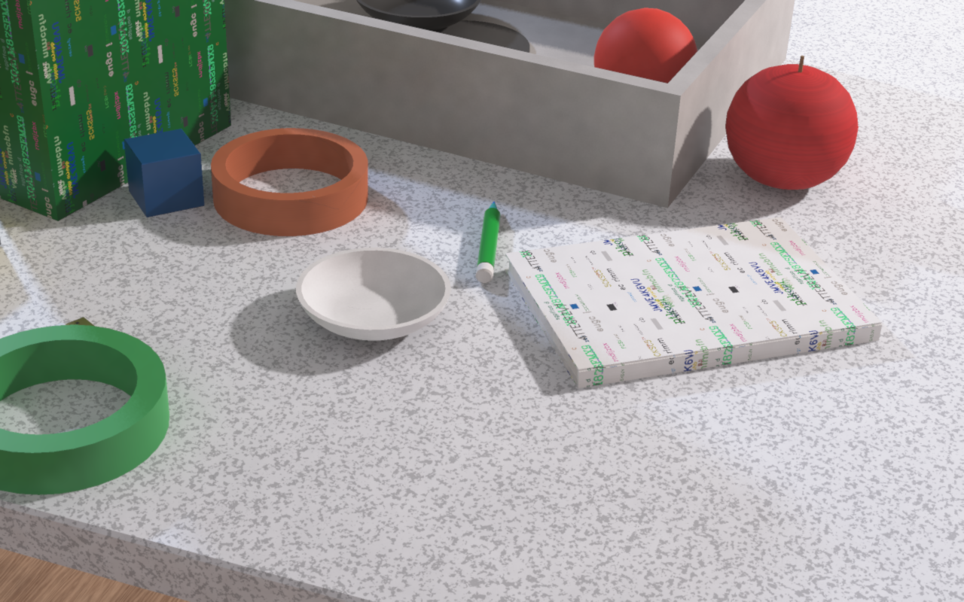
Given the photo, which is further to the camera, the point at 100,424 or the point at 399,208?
the point at 399,208

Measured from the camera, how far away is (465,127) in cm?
96.9

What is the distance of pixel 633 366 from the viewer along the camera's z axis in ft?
2.539

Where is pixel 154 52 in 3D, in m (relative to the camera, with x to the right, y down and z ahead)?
(-0.196, -0.149, 0.918)

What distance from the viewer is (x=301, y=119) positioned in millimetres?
1018

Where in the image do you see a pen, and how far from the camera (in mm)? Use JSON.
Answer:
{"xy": [488, 244], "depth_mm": 869}

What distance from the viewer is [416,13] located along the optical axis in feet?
3.782

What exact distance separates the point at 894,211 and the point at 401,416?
36.9cm

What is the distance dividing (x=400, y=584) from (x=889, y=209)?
17.58 inches

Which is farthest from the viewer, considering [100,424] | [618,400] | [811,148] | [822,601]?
[811,148]

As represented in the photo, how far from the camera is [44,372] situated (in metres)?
0.756

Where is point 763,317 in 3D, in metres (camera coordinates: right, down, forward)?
(0.149, 0.009, 0.812)

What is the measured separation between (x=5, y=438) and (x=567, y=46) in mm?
583

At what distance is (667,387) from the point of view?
30.49 inches

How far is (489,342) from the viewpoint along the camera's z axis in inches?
31.59

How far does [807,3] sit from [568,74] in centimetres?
38.8

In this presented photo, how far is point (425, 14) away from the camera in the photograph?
3.776ft

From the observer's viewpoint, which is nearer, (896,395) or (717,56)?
(896,395)
